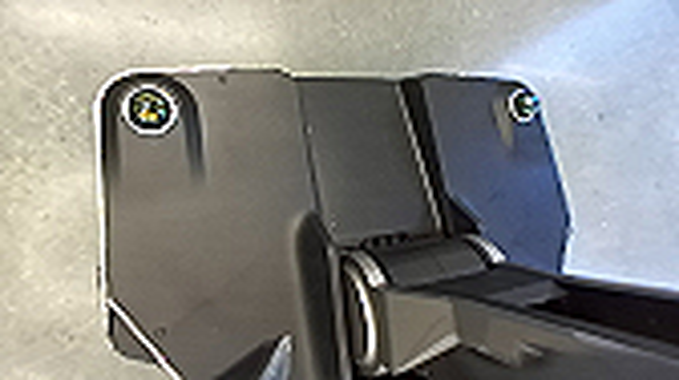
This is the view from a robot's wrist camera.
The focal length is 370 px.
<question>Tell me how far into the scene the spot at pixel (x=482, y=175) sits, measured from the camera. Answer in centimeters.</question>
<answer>55.1 cm</answer>
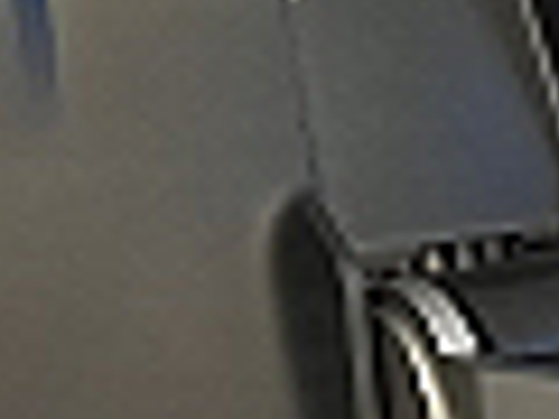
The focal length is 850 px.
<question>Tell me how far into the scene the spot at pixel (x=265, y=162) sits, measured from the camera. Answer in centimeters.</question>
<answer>44.0 cm</answer>
